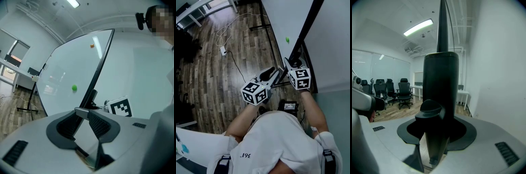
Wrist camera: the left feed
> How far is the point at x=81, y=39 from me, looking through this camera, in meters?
It's 0.451m away.
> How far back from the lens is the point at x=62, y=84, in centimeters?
Its depth is about 31.3cm.
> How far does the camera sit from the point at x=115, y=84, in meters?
Close to 0.715m.
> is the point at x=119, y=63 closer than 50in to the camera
Yes.
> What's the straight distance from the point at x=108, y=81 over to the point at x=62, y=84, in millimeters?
Around 674mm, point to point.
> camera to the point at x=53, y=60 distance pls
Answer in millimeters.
That's 609mm.
